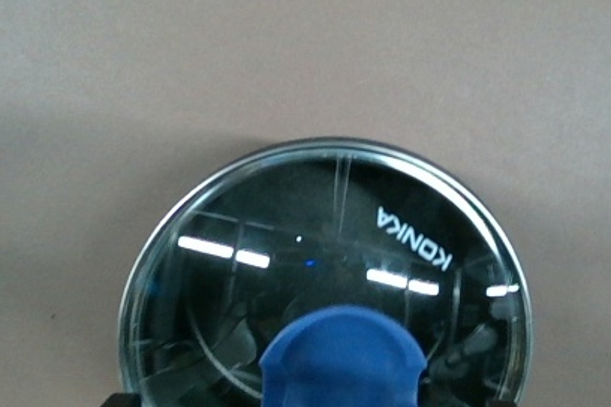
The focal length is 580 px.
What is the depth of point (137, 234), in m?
0.30
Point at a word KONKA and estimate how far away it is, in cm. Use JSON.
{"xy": [415, 241], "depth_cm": 23.2}
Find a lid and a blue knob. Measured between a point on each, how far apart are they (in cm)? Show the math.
Lid: at (325, 356), depth ≈ 18.3 cm
Blue knob: at (340, 392), depth ≈ 18.4 cm
Offset in the image plane ≈ 1.3 cm
Depth offset = 18.4 - 18.3 = 0.1 cm
Distance = √(offset in the image plane² + depth offset²) = √(1.3² + 0.1²) = 1.3 cm
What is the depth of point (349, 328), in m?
0.18
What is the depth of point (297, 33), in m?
0.30
